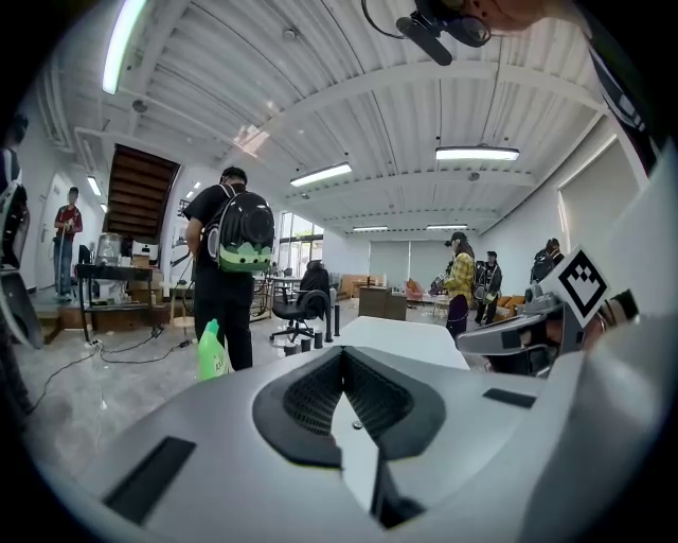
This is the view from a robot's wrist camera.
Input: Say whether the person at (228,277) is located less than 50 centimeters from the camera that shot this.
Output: No.
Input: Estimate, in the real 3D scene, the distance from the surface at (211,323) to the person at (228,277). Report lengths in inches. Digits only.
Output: 24.5
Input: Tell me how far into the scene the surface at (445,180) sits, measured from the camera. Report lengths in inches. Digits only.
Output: 90.8
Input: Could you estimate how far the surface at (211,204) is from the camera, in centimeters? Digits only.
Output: 68.3
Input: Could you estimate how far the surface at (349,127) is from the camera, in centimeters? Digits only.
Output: 171.0
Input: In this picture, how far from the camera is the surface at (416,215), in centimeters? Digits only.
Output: 415.6
